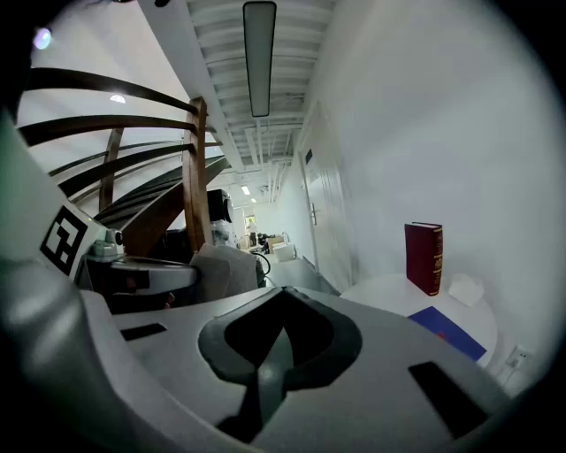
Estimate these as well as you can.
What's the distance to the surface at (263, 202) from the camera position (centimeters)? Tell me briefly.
From the viewpoint of this photo, the surface at (263, 202) is 481.5 centimeters away.
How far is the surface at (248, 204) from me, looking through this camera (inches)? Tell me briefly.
From the lens, the surface at (248, 204) is about 182.6 inches away.
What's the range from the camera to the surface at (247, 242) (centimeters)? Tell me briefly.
The depth of the surface at (247, 242) is 459.5 centimeters.
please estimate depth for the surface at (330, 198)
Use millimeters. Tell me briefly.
Seen from the camera, the surface at (330, 198) lies at a depth of 1347 millimeters.
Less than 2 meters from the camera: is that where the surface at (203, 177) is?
Yes
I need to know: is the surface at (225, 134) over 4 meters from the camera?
No
